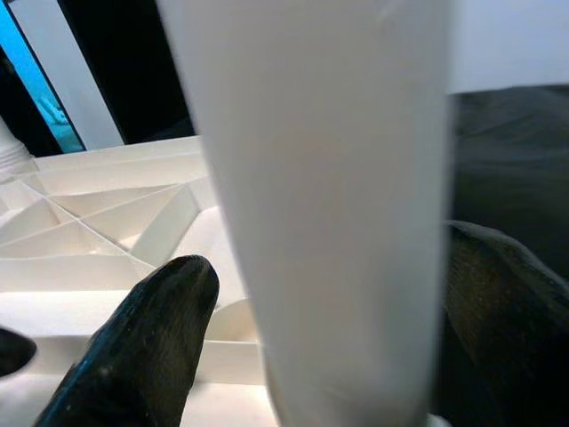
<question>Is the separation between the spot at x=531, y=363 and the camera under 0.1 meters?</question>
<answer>Yes</answer>
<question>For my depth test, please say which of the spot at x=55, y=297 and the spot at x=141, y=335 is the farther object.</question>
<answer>The spot at x=55, y=297, by depth.</answer>
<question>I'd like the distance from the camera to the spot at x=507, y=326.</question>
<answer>0.067 meters.</answer>
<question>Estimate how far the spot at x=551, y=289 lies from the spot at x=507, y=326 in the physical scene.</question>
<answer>About 0.010 meters apart.</answer>
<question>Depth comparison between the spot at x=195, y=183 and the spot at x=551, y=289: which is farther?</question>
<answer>The spot at x=195, y=183 is further away.</answer>
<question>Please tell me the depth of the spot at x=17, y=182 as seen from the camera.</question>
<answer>It's 0.407 meters away.</answer>
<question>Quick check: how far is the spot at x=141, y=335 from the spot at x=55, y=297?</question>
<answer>That's roughly 0.236 meters.</answer>
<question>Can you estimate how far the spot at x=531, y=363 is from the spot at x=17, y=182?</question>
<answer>Estimated: 0.494 meters.</answer>
